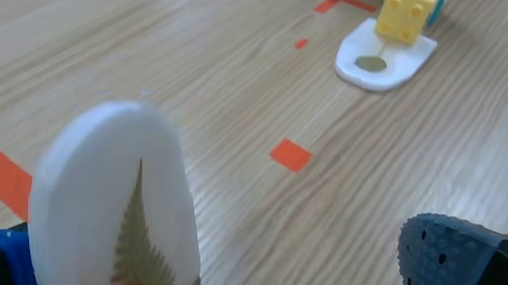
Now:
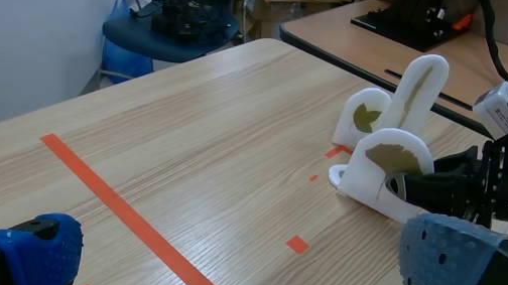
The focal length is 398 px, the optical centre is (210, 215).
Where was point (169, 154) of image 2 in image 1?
[51, 35]
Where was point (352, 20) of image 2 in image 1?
out of view
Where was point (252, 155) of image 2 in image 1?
[194, 22]
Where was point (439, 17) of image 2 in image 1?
out of view
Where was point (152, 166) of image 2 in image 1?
[18, 56]
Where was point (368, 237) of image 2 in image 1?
[411, 126]
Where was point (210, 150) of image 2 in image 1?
[122, 21]
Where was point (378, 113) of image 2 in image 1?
out of view
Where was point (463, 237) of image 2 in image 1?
on the gripper
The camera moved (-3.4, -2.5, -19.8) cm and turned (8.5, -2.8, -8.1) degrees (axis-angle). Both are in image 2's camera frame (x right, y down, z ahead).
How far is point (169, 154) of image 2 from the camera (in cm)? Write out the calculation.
Match in image 1: (51, 35)
Lens distortion: small
Without the rotation = (51, 35) rotated by (-8.5, 2.8, 8.1) degrees = (102, 87)
Disparity in x = 102 − 169 = -67 px
Pixels from centre = 102 − 210 = -108 px
Depth = (focal length × move right − pixels from centre × move ahead) ÷ disparity = (398 × (-3.4) − (-108) × (-19.8)) ÷ (-67) = (-1353.2 − 2138.4) ÷ (-67) = -3491.6 ÷ (-67) = 52.1 cm
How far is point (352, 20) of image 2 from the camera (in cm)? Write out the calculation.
Match in image 1: out of view, so can't triangulate
Estimated depth ≈ 95.4 cm
